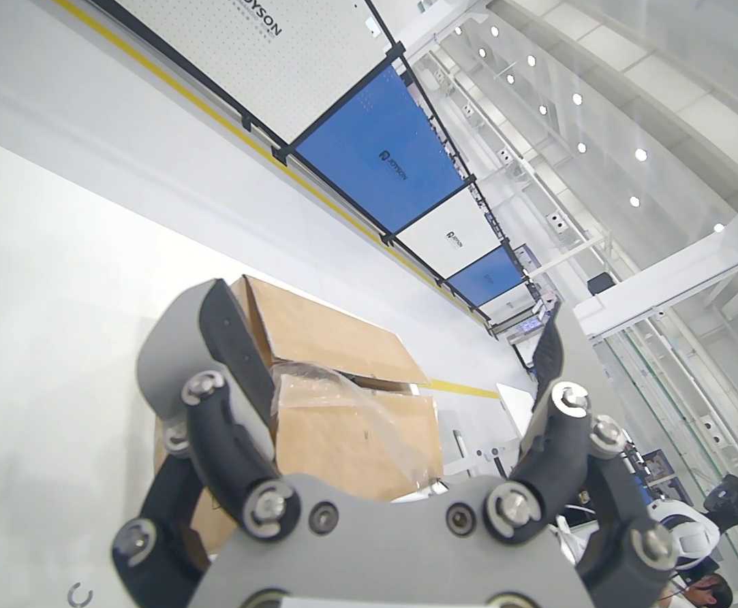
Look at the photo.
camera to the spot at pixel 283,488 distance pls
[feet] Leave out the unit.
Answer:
0.2
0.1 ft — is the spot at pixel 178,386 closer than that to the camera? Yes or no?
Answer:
no
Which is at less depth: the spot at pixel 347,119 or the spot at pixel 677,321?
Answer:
spot at pixel 347,119
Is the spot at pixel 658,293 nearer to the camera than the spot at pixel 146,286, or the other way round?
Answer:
spot at pixel 146,286
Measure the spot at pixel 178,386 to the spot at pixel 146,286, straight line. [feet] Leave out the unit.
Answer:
1.4
